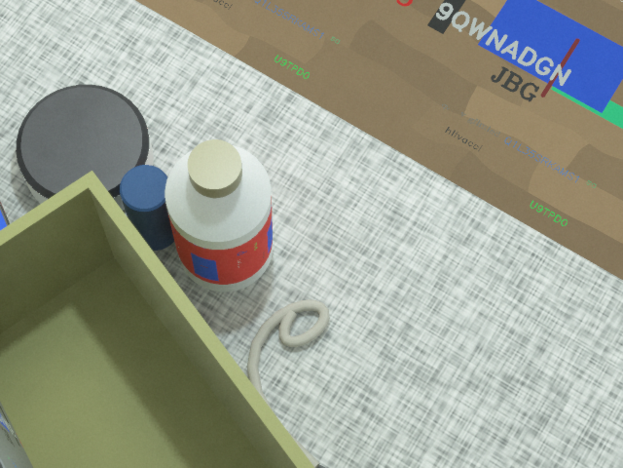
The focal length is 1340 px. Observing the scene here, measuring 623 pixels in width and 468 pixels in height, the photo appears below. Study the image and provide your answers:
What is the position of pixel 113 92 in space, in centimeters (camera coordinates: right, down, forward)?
(-12.8, -9.1, 86.4)

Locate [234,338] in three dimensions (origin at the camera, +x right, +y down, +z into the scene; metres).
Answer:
(-0.049, 0.066, 0.843)

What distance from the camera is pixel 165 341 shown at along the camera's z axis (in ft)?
2.750

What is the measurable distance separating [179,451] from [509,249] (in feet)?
0.812

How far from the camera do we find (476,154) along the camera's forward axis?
169.8cm

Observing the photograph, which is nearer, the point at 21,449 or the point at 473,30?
the point at 21,449

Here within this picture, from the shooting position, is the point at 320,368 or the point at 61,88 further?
the point at 61,88

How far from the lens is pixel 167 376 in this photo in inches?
32.69

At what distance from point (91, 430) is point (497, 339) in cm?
26.0

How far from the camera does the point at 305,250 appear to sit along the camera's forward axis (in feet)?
2.835

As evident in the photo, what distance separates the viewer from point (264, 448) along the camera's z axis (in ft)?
2.530

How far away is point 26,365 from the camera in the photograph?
32.74 inches

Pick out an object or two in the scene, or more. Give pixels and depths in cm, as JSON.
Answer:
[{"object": "can", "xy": [81, 140], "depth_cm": 85.0}]

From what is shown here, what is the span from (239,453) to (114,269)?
144mm

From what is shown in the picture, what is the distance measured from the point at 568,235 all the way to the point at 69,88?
0.933m

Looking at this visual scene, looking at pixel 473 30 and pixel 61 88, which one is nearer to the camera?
pixel 61 88

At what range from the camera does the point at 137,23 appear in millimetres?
920

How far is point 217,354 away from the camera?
715 millimetres
